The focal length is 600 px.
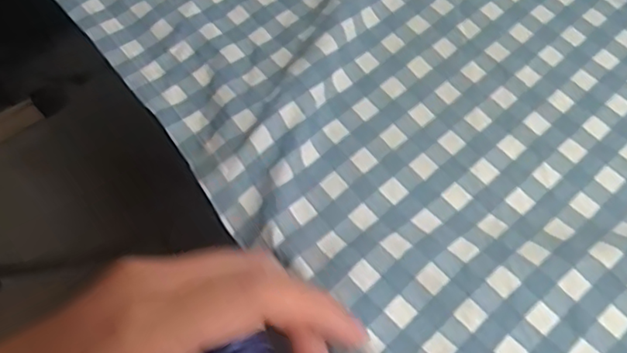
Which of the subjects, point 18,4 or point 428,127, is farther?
point 18,4

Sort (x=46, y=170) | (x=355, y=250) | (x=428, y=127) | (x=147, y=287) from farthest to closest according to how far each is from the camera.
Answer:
(x=46, y=170) > (x=428, y=127) > (x=355, y=250) > (x=147, y=287)

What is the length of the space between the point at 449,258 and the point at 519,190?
0.158 ft

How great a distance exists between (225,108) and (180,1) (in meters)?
0.08

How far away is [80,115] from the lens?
1.29 meters

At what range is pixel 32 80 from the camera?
1.18 metres

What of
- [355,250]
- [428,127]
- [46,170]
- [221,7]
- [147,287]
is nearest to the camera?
[147,287]

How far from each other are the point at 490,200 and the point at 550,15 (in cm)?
11.6

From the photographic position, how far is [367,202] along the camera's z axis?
267mm

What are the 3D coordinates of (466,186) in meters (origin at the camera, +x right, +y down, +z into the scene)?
(0.069, 0.004, 0.267)

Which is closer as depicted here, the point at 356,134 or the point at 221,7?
the point at 356,134

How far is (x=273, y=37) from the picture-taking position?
0.31 meters

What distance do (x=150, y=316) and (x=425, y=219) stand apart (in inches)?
4.69

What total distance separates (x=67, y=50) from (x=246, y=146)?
40.50 inches

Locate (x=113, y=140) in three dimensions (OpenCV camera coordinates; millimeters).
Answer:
(-454, -87, 1395)

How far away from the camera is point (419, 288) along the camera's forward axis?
0.25 meters

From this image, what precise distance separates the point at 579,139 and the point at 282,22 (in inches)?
6.28

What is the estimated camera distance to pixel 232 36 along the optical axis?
31.2cm

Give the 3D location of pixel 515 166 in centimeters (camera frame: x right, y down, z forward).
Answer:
(9.2, -0.5, 27.0)

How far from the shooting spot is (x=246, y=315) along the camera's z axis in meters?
0.20

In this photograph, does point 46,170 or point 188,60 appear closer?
point 188,60

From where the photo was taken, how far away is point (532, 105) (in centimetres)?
28.3

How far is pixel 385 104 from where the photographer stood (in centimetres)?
29.0
